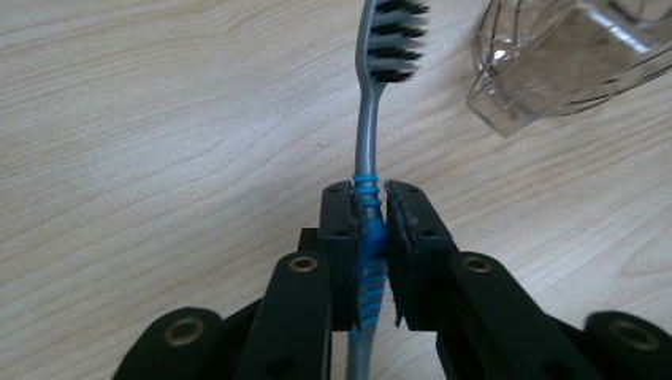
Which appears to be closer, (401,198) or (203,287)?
(401,198)

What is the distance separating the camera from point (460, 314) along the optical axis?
0.213ft

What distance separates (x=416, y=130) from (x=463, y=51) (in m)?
0.049

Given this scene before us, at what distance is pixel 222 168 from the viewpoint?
0.497 feet

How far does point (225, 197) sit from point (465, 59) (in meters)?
0.132

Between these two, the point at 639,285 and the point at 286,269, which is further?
the point at 639,285

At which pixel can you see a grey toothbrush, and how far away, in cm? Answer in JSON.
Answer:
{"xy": [368, 143], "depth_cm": 9.4}

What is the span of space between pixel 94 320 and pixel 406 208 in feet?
0.443

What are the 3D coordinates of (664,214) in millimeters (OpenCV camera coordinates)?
(155, 11, 161)

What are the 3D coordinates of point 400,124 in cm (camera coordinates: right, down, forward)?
(3.0, -3.1, 16.0)

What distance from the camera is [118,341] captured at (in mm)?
137

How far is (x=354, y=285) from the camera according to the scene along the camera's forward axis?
3.15 inches

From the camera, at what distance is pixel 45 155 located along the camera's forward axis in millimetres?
147

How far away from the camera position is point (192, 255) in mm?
145

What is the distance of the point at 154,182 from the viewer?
0.149 m

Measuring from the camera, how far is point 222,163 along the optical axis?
0.152 m

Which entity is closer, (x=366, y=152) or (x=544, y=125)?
(x=366, y=152)

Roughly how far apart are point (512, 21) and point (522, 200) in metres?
0.077
